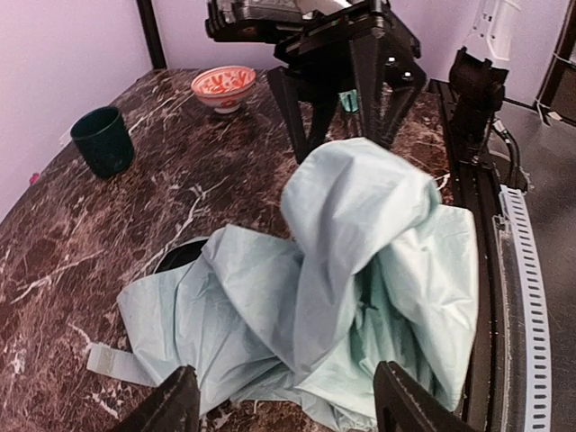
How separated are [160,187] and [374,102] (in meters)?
0.338

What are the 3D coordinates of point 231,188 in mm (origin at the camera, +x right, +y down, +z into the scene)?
(-65, -38, 407)

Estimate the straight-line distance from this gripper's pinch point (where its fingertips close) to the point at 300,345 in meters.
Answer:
0.076

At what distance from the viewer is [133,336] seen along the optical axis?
24.2 centimetres

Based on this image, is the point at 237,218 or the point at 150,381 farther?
the point at 237,218

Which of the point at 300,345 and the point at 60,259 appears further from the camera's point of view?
the point at 60,259

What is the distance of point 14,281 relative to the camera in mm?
321

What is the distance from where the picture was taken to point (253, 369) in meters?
0.220

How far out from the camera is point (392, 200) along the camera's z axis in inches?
5.61

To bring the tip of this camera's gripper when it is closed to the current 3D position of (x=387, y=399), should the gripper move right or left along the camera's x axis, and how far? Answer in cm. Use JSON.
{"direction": "right", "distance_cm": 2.8}

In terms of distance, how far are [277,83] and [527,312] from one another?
355 mm

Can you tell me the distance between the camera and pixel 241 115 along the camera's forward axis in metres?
0.522

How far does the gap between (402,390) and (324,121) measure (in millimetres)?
213

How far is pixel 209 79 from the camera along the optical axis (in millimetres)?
533

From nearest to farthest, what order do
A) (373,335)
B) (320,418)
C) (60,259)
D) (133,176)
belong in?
(373,335)
(320,418)
(60,259)
(133,176)

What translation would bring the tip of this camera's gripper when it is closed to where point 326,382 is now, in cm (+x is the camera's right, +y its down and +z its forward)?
(2.5, 4.7, 7.6)

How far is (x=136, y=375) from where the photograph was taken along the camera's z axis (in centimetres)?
25.3

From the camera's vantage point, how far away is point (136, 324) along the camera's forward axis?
0.247 meters

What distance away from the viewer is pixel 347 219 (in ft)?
0.488

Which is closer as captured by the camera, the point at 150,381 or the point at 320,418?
the point at 320,418

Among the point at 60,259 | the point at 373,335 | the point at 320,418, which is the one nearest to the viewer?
the point at 373,335

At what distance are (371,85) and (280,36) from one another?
7.2 centimetres

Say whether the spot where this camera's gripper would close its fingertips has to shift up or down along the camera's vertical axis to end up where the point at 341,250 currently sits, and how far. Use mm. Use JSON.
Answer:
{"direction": "up", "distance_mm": 38}

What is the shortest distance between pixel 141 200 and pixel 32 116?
0.345m

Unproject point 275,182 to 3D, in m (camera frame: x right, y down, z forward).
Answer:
(-0.006, -0.047, 0.409)

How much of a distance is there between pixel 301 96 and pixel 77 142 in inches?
13.60

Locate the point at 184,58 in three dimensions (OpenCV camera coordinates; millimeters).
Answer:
(-272, -446, 764)
